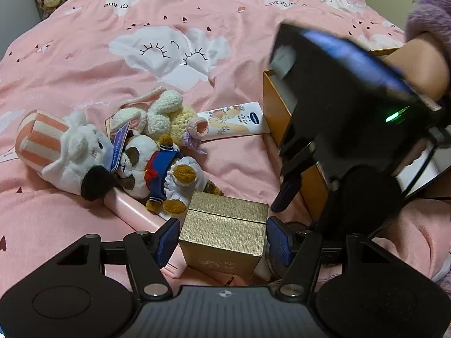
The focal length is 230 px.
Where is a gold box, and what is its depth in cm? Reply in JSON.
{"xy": [222, 235], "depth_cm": 14.6}
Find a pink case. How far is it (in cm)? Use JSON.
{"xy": [129, 209], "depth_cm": 23.0}
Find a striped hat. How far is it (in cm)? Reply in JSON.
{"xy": [37, 146], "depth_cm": 15.6}
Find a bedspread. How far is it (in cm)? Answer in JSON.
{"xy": [196, 33], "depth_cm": 42.8}
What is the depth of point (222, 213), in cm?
15.8
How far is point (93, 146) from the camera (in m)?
0.202
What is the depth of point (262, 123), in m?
0.354
